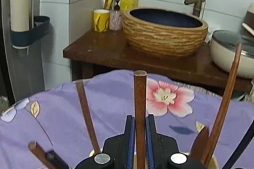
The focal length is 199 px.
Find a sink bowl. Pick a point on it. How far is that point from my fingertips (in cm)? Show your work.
Where the fingertips would meet: pixel (140, 120), depth ≈ 13.1 cm
Sink bowl: pixel (165, 31), depth ≈ 71.3 cm
Ahead = object depth - fingertip depth = 71.3 - 13.1 = 58.2 cm
Right of the fingertips ≈ 8.8 cm
Down from the fingertips ≈ -17.1 cm
Straight-line distance = √(ahead² + right² + down²) = √(58.2² + 8.8² + (-17.1)²) = 61.3 cm
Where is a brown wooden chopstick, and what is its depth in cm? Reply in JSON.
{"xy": [139, 97], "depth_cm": 12.1}
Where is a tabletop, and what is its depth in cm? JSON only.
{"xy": [18, 142], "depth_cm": 34.1}
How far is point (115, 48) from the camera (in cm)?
84.6
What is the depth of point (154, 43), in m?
0.748
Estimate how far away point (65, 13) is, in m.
0.781
